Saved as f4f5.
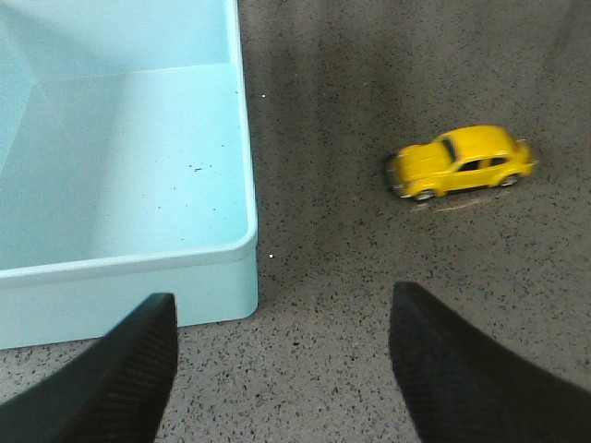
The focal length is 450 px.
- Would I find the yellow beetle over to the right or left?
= right
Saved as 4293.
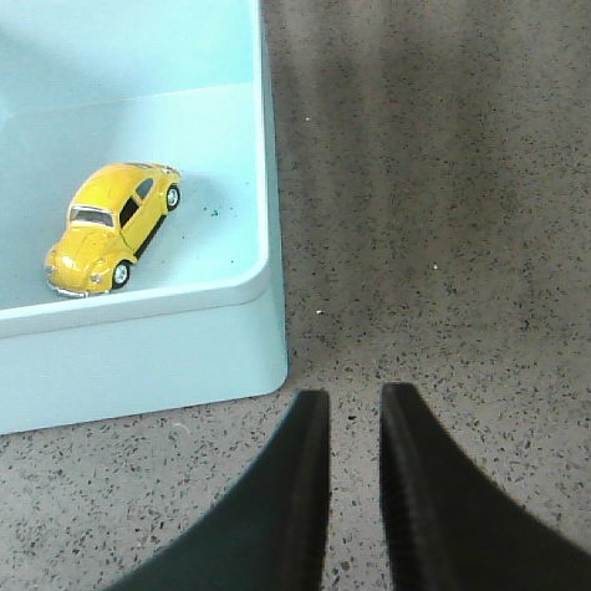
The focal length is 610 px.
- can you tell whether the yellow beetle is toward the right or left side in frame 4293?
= left
